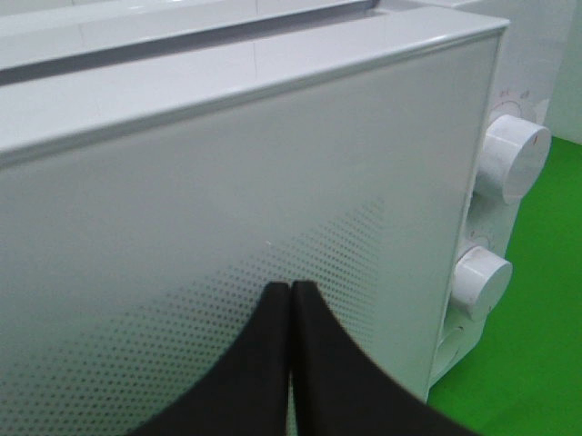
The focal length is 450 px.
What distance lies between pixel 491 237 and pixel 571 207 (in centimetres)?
29.6

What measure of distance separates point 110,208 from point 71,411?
4.6 centimetres

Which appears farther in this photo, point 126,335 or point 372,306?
point 372,306

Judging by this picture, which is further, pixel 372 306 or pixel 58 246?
pixel 372 306

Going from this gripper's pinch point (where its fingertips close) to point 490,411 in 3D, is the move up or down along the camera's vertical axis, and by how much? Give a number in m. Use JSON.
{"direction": "down", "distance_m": 0.112}

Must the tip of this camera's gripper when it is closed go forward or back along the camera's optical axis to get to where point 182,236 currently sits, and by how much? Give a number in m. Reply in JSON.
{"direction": "back", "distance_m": 0.022}

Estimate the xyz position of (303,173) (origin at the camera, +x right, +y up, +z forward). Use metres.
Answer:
(0.004, 0.006, 0.114)

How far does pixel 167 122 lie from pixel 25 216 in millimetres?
30

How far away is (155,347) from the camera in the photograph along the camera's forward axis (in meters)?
0.105

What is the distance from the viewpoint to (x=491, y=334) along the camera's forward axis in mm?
356

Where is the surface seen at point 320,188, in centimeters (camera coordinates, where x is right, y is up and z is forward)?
(0.8, 0.3, 12.0)

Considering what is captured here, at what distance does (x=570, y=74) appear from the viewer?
587mm

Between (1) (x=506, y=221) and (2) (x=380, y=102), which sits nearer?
(2) (x=380, y=102)

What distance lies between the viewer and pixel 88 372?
0.096 m

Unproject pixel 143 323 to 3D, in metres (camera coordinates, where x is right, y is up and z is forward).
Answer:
(-0.032, -0.028, 0.100)

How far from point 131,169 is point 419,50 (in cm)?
8.4

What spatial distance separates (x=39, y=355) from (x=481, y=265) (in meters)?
0.214

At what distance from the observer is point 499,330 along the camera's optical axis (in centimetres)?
35.9

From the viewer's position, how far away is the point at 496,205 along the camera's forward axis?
0.809 ft

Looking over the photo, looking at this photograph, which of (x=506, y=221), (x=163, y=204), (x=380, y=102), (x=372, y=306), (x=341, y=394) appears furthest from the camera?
(x=506, y=221)

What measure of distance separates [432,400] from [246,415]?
29.4 centimetres

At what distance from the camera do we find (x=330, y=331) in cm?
9.0

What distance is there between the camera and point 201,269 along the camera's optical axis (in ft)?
0.344

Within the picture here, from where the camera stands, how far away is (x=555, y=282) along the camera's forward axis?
39.8 cm

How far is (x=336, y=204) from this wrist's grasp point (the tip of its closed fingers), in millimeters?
34

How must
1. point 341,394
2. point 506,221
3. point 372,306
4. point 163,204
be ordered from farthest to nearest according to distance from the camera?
1. point 506,221
2. point 372,306
3. point 163,204
4. point 341,394

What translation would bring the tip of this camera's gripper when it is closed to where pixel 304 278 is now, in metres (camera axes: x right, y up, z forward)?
(0.004, 0.008, 0.009)
